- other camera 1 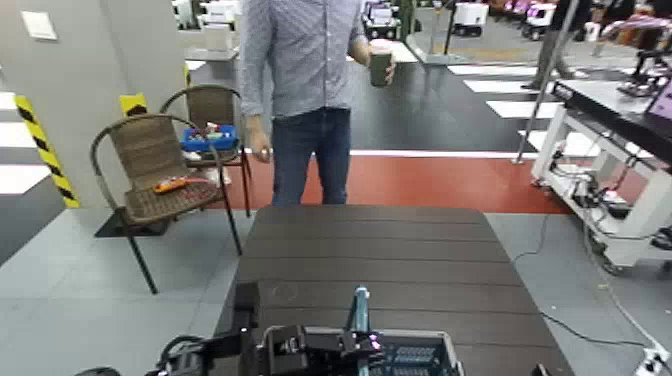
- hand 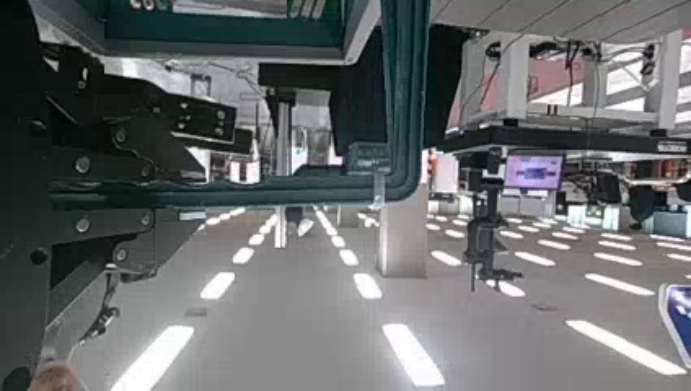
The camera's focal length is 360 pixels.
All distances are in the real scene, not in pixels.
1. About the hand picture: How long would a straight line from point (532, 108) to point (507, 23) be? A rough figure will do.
Approximately 1.4 m.
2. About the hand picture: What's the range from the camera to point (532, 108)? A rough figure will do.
Roughly 1.8 m from the viewpoint.
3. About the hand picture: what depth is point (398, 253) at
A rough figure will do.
5.0 m.
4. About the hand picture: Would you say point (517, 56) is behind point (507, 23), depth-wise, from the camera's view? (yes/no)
yes
